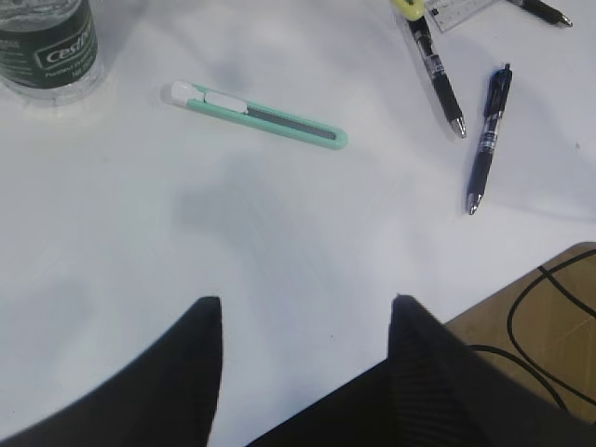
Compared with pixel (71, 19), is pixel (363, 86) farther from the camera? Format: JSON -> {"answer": true}
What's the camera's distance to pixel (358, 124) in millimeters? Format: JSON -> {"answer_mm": 351}
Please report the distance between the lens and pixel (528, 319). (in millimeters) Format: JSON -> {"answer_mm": 1086}
